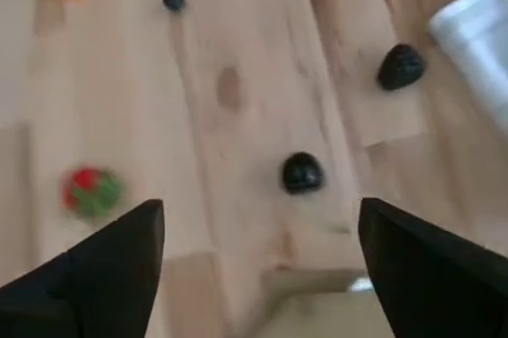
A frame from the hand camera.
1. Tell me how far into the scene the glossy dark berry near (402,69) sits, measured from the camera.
9.0 inches from the camera.
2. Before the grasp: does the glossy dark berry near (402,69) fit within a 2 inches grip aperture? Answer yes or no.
Yes.
